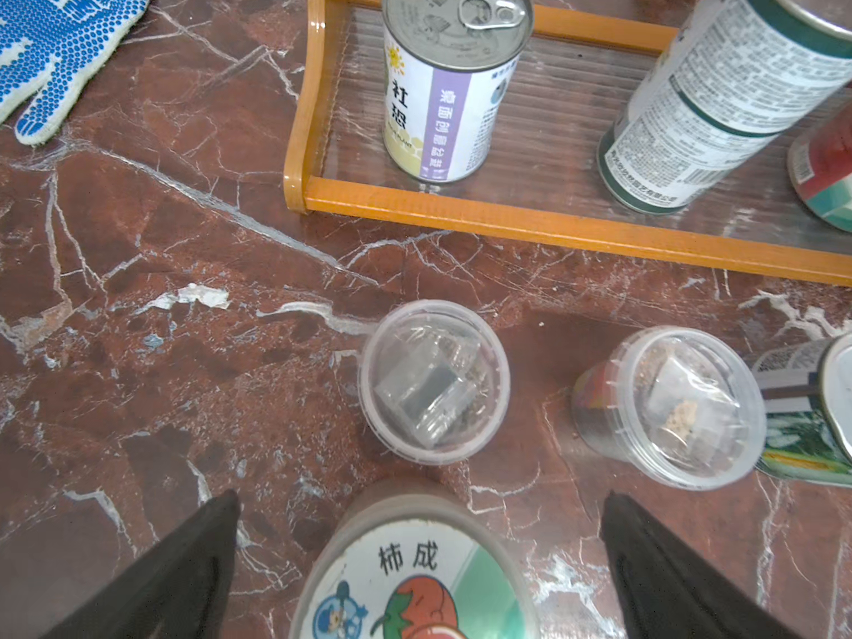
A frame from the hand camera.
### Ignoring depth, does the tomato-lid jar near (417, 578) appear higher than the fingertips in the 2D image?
No.

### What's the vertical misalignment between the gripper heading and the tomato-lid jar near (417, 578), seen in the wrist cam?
4.6 cm down.

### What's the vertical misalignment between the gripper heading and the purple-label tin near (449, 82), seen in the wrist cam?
9.5 cm up.

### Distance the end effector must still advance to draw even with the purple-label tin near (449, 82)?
14.1 cm.

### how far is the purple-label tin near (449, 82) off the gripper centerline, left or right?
1.5 cm right.

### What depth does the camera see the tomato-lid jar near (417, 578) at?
12.6 cm.

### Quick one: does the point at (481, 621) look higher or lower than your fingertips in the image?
Lower.

